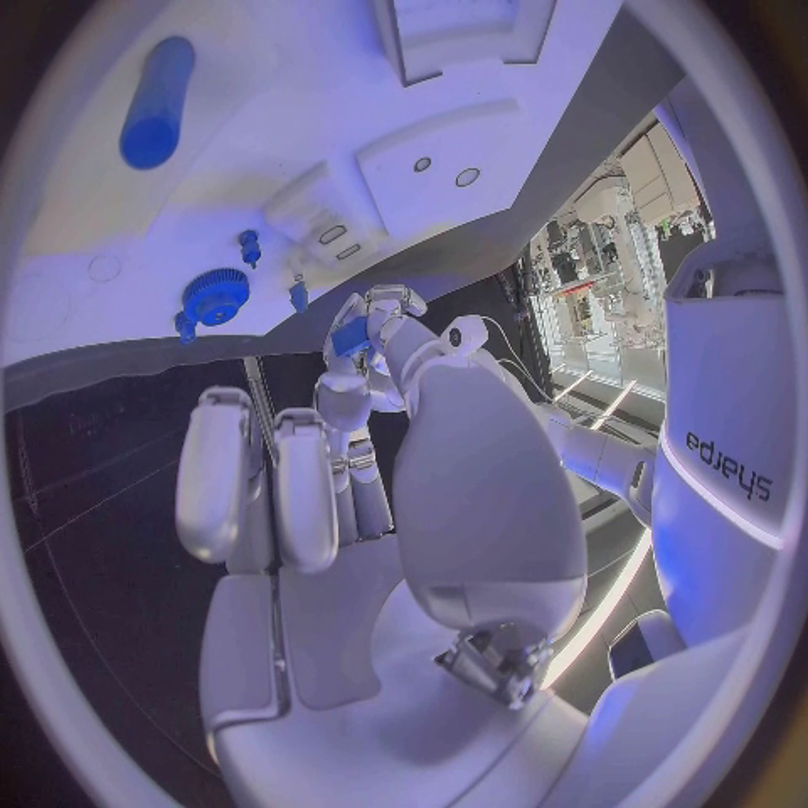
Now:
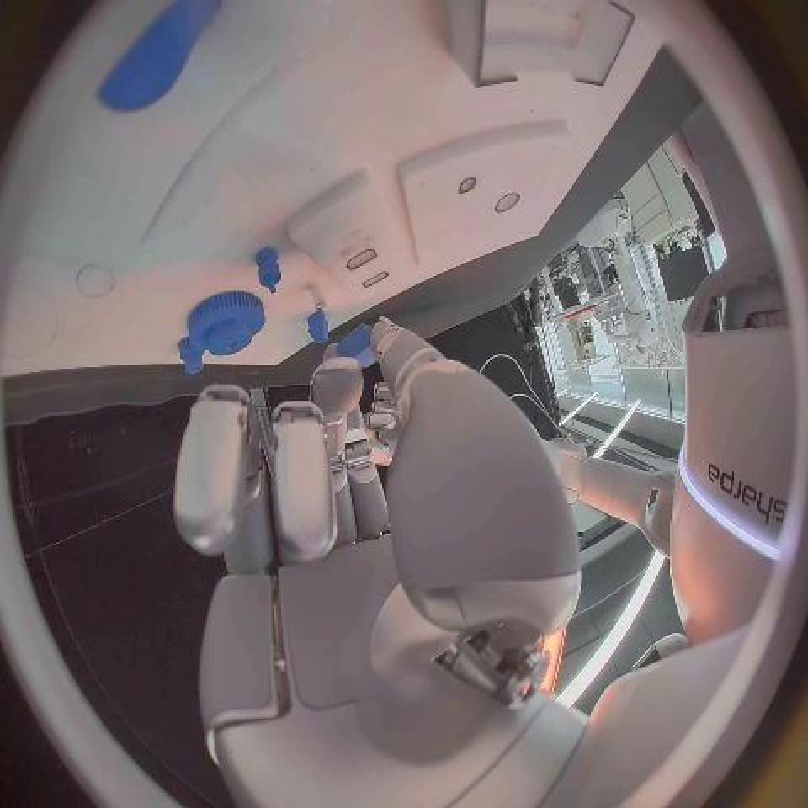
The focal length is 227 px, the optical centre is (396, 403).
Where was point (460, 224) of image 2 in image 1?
[424, 199]
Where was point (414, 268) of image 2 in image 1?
[385, 240]
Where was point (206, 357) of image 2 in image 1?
[199, 329]
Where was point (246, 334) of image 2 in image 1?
[233, 305]
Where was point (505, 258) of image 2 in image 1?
[482, 229]
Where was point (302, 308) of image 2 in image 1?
[282, 281]
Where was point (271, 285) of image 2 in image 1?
[253, 261]
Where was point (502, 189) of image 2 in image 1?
[459, 165]
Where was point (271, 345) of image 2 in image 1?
[258, 316]
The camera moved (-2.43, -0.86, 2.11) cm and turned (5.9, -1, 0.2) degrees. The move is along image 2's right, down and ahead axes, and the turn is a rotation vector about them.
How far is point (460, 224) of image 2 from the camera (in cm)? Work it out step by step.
In image 1: (424, 199)
Lens distortion: too large to triangulate
Depth by eye ≈ 15.4 cm
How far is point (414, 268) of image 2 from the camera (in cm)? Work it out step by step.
In image 1: (385, 240)
Lens distortion: too large to triangulate
Depth by eye ≈ 21.0 cm
